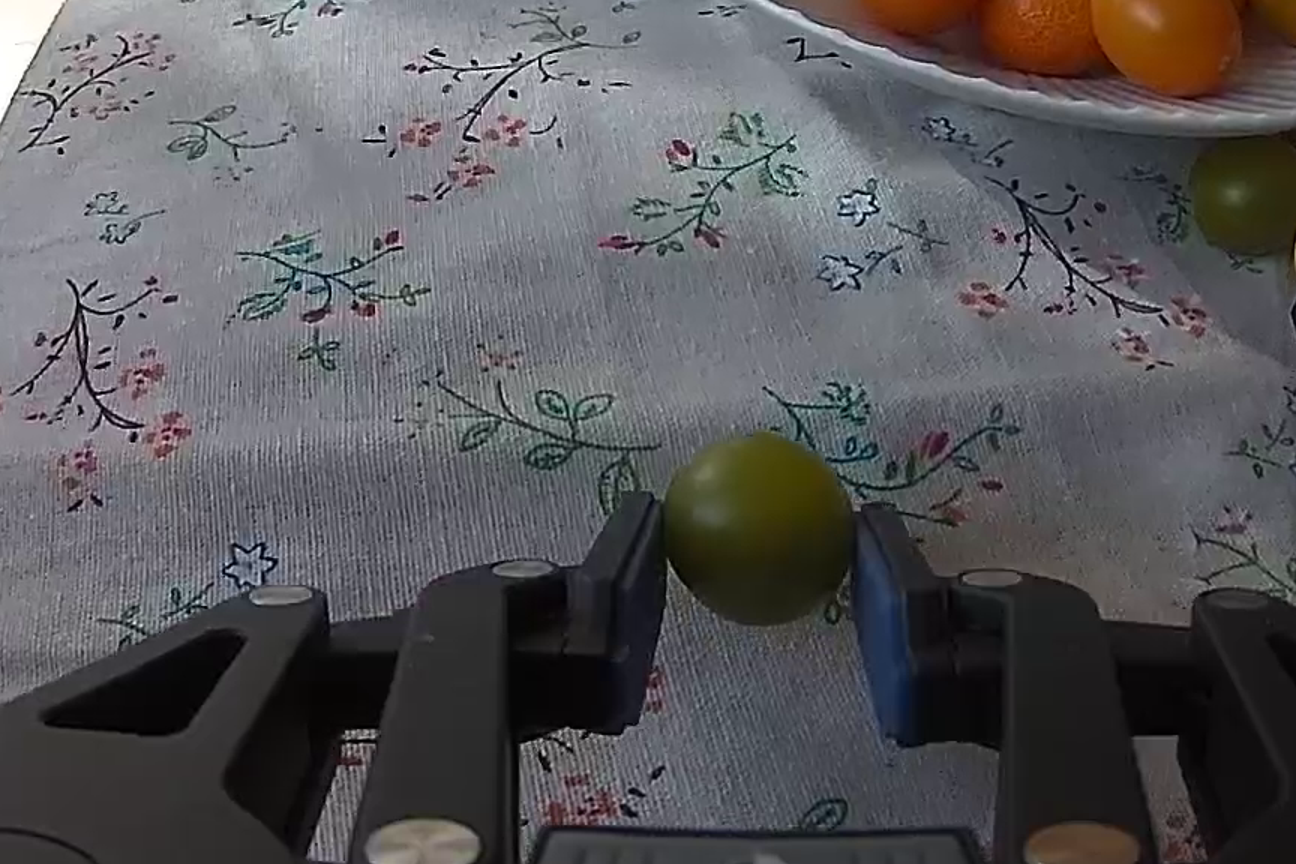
1. how wide is the green fruit @ column 756, row 525, more than 3.6cm?
A: Yes
B: No
B: No
2. Figure out whether the green fruit @ column 756, row 525 or the floral tablecloth @ column 431, row 203 is nearer the camera.
A: the floral tablecloth
B: the green fruit
B: the green fruit
